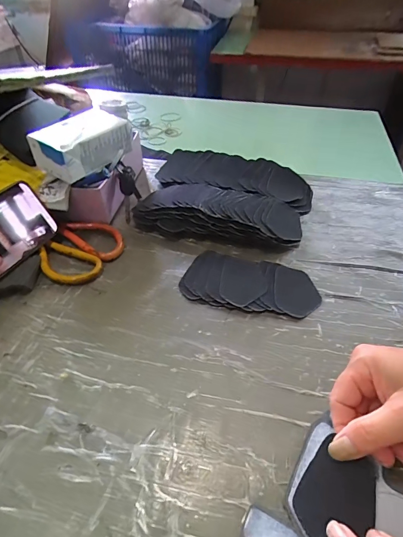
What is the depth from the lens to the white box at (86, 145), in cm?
42.4
